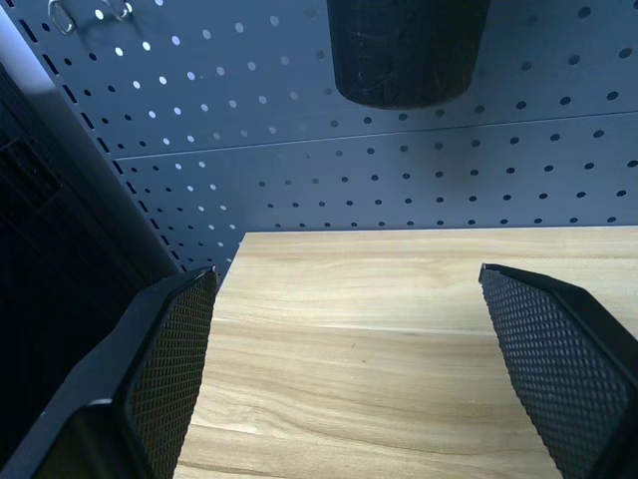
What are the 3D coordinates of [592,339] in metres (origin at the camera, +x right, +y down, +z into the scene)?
(0.046, 0.017, 0.066)

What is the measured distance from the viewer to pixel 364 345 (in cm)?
28.7

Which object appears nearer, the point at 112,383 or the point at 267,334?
the point at 112,383

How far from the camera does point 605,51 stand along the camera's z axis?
229 mm

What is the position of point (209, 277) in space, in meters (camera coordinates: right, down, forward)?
(-0.027, 0.009, 0.098)

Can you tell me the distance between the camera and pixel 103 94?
34.8cm

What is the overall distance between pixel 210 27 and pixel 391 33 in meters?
0.162

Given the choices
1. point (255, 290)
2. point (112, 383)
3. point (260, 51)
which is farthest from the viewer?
point (255, 290)

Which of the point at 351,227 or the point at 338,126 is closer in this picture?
the point at 338,126

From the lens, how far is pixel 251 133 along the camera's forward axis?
336 millimetres

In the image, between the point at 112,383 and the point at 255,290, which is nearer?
the point at 112,383

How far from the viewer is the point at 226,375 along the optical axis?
0.296 m

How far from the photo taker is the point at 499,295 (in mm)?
96

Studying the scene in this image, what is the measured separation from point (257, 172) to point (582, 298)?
32.2cm

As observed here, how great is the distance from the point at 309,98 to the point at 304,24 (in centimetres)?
5.2

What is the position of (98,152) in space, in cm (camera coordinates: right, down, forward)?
(-24.1, -9.9, 42.8)

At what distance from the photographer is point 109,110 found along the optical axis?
1.181 ft

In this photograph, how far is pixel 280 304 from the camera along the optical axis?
33.4cm

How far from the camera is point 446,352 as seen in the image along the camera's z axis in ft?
0.877

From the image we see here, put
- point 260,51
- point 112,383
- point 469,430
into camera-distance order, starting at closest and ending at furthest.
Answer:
1. point 112,383
2. point 469,430
3. point 260,51

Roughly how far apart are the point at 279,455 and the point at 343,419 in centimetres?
4.5

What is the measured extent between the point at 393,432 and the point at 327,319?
0.100m

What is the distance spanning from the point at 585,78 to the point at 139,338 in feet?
0.944
